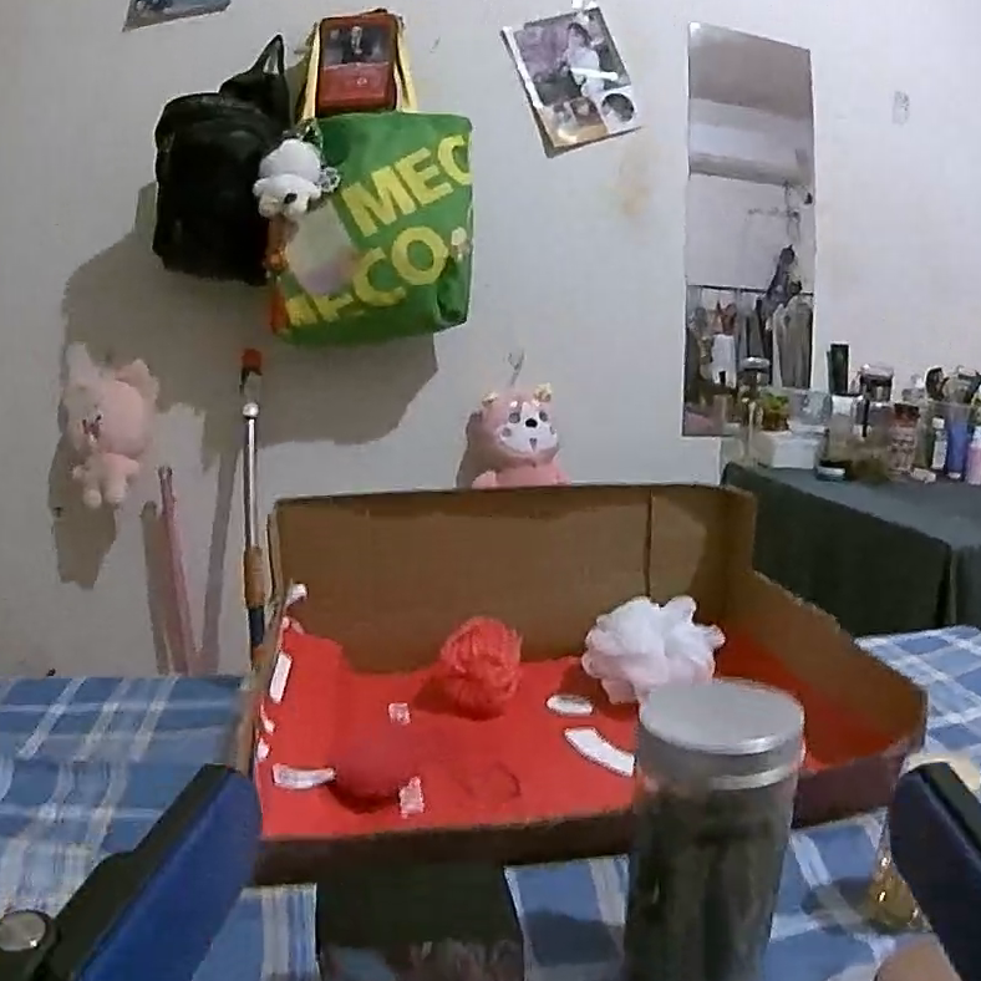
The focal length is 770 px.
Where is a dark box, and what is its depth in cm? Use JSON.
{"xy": [422, 964], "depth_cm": 22.0}
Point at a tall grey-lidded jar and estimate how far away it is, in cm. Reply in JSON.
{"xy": [712, 859], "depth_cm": 23.6}
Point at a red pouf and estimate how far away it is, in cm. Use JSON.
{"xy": [479, 666], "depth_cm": 49.4}
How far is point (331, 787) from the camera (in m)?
0.39
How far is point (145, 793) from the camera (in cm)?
37.8
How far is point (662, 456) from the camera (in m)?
1.50
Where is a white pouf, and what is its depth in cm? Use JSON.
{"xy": [651, 640], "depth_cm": 52.0}
